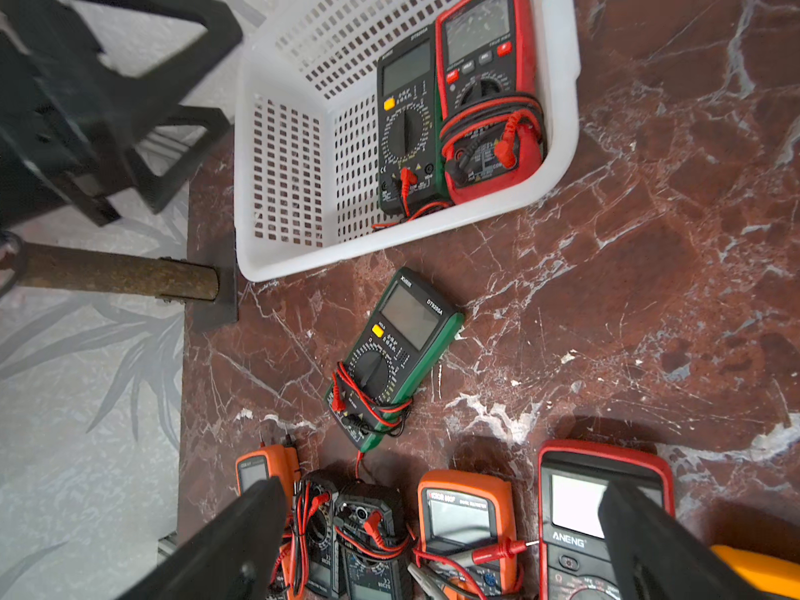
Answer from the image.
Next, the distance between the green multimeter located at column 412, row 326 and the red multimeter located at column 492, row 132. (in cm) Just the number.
17.6

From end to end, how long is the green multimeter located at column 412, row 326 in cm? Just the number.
16.0

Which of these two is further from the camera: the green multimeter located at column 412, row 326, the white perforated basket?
white perforated basket

